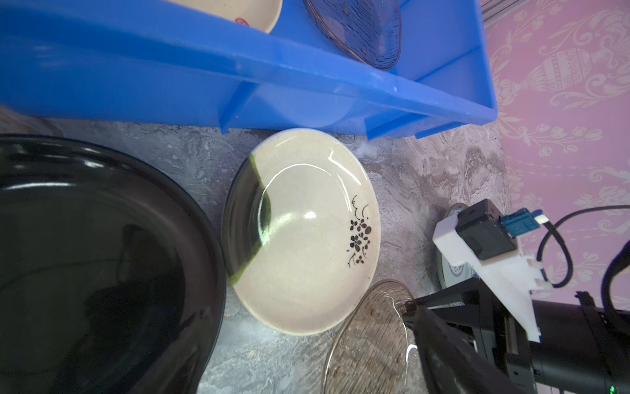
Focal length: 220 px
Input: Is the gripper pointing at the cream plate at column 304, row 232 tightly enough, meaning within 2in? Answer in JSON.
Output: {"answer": true}
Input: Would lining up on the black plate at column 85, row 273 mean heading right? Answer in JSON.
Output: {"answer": false}
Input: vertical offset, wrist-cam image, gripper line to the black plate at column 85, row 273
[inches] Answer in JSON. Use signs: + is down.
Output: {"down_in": -0.2}
